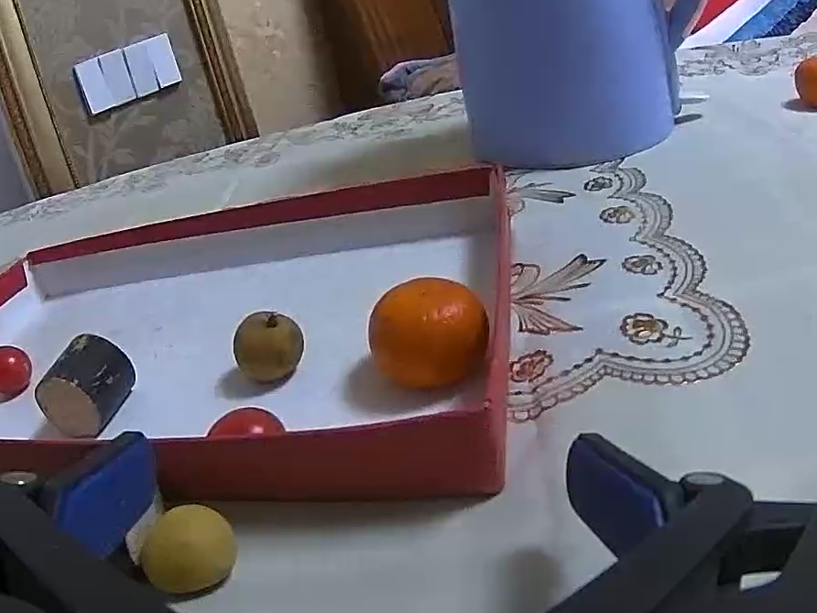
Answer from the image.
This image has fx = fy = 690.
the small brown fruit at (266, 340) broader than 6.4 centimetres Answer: No.
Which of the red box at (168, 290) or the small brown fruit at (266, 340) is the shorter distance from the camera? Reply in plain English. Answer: In this photo, of the red box at (168, 290) and the small brown fruit at (266, 340), the one closer to the camera is the small brown fruit.
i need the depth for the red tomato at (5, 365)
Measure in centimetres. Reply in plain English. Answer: The red tomato at (5, 365) is at a depth of 32.1 centimetres.
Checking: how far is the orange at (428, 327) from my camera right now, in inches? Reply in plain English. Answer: The orange at (428, 327) sits 9.3 inches from the camera.
